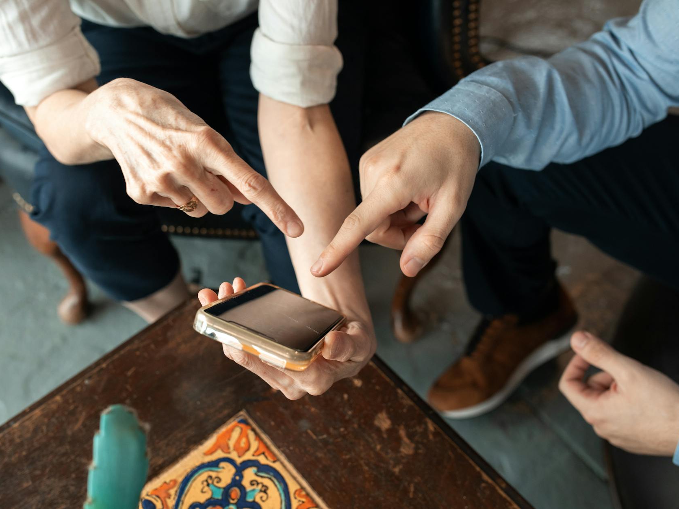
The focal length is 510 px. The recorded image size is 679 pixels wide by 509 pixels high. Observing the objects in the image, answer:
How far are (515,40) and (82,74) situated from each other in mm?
1566

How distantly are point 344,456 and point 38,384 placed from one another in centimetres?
89

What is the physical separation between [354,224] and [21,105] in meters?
0.72

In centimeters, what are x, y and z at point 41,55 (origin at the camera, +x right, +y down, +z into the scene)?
(-38, -25, 64)

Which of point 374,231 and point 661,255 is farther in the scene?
point 661,255

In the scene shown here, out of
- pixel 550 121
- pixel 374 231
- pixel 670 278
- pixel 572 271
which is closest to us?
pixel 374 231

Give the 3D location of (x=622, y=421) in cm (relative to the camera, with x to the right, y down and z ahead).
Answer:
(37, 22, 68)

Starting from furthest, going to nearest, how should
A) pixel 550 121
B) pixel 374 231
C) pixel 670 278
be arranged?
pixel 670 278 > pixel 550 121 > pixel 374 231

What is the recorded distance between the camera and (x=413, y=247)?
521 mm

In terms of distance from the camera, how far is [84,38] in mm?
680

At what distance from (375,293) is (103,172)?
0.74 m

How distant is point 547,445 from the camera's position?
108 centimetres

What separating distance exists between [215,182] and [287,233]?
0.09 metres

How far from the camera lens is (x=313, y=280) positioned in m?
0.69

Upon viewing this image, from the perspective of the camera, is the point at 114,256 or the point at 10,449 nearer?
the point at 10,449

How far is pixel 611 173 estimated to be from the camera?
2.58 ft

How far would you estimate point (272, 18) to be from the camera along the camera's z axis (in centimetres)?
67

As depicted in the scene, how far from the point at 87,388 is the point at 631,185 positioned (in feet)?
2.70

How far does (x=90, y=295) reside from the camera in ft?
4.28

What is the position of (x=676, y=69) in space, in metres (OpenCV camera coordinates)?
(0.46, -0.25, 0.70)

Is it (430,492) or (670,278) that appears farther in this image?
(670,278)

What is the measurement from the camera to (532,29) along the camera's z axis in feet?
6.07

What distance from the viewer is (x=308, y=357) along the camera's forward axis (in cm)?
46
